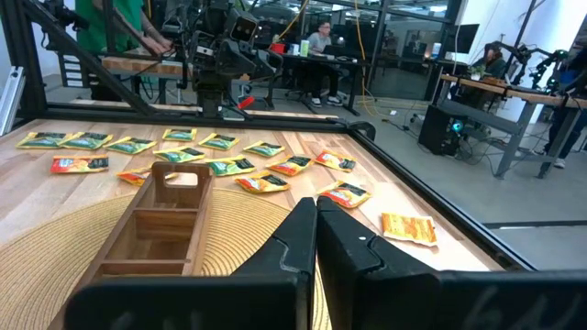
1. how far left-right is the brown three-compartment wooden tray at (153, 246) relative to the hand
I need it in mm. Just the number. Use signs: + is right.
-159
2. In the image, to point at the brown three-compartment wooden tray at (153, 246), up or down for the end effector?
down
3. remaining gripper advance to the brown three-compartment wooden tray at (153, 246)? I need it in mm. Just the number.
170
